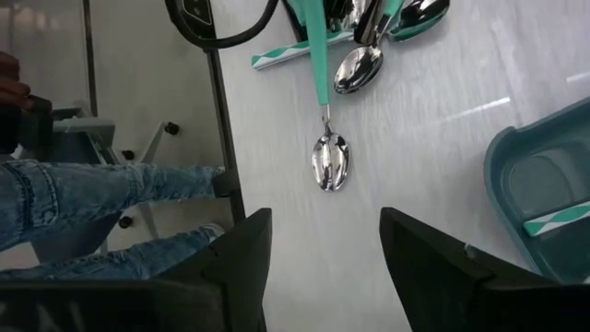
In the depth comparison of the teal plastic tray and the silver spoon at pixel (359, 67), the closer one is the teal plastic tray.
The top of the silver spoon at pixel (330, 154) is 1.6 centimeters above the table.
